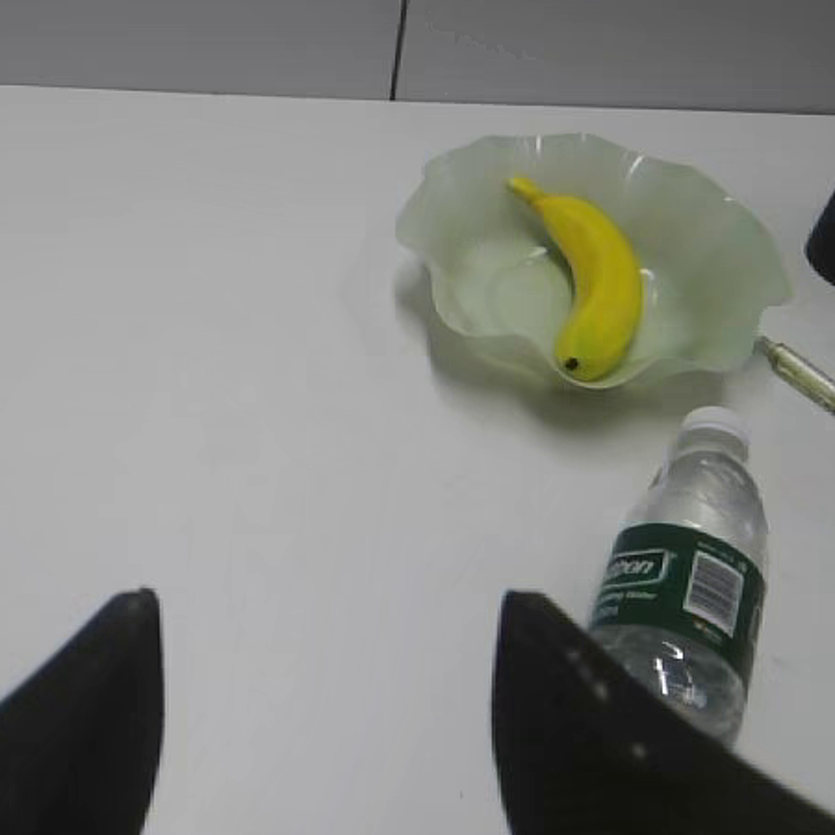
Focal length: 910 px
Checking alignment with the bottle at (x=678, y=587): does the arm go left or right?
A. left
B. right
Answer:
B
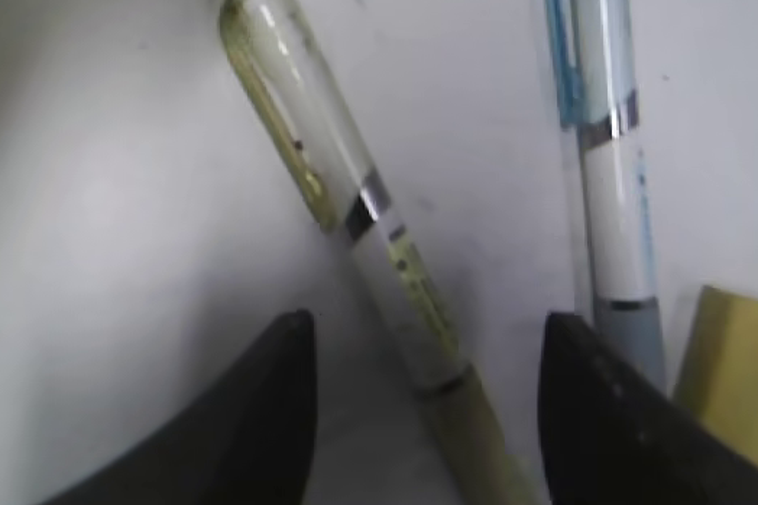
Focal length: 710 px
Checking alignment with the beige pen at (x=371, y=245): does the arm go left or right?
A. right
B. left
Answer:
B
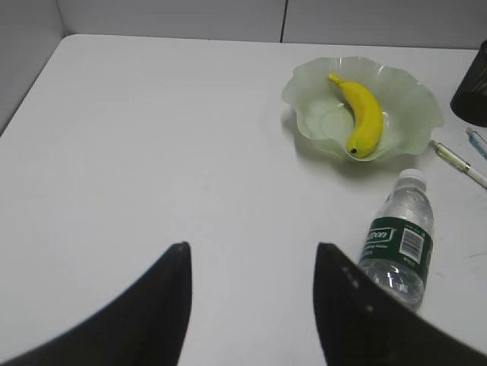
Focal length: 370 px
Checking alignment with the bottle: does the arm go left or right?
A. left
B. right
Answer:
B
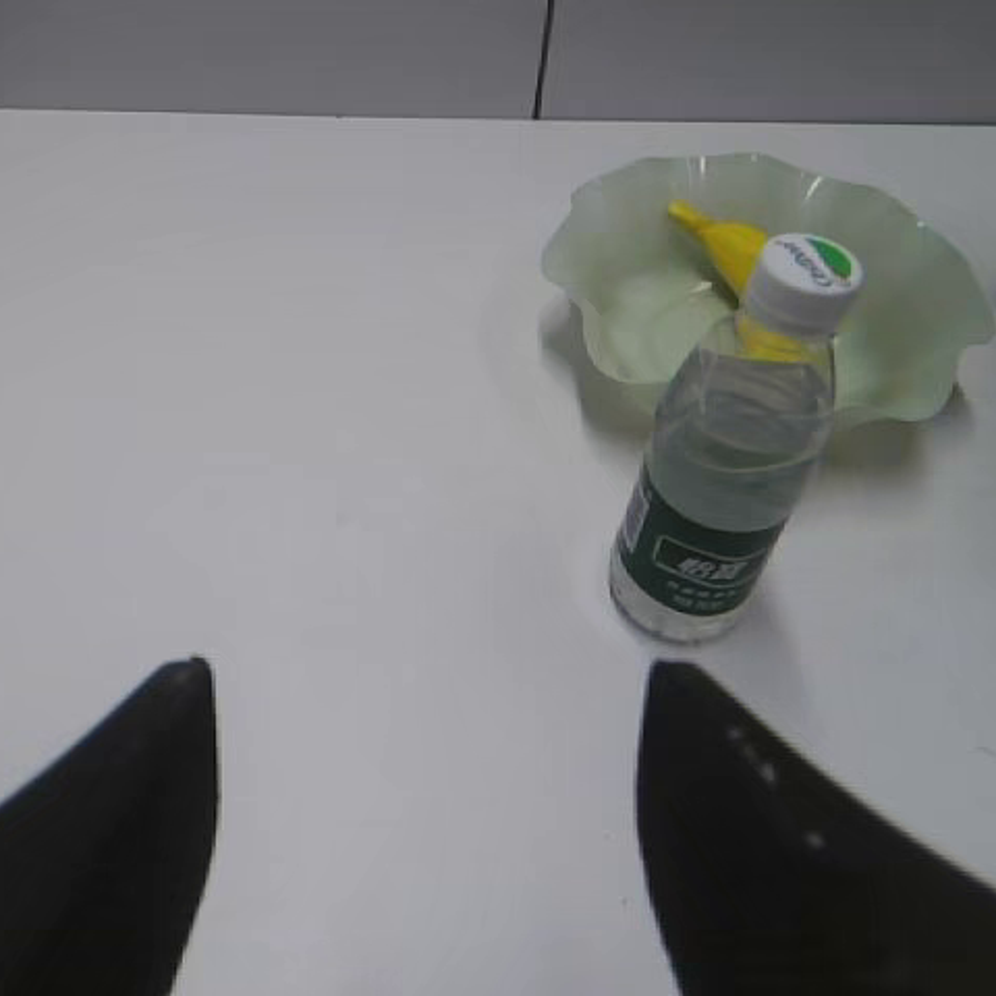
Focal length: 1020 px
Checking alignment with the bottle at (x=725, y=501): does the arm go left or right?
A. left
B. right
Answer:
B
